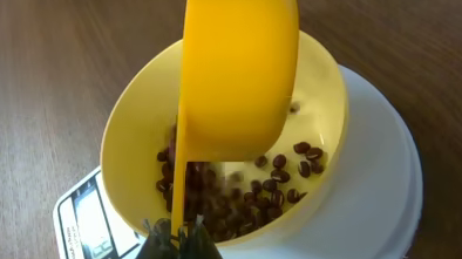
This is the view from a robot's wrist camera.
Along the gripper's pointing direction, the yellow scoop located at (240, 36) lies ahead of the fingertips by 3.5 cm.
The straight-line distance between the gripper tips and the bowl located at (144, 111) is 12.8 cm.
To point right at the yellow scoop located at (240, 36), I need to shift 1.6 cm to the right and 4.2 cm up.
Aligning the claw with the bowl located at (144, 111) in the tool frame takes 2.3 cm to the left and 2.6 cm down.
